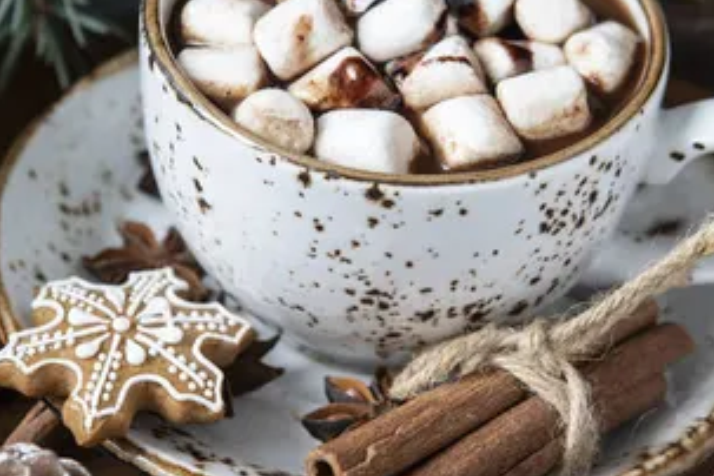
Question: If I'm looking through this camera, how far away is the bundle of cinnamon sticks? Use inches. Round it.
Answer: 17 inches

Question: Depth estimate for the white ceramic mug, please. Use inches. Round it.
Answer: 16 inches

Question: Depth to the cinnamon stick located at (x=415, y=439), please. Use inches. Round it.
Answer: 17 inches

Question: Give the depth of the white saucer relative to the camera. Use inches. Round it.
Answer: 18 inches

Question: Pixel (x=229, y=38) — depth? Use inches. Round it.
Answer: 17 inches

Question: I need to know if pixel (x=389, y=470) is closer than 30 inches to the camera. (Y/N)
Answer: Y

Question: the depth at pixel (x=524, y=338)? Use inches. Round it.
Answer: 17 inches

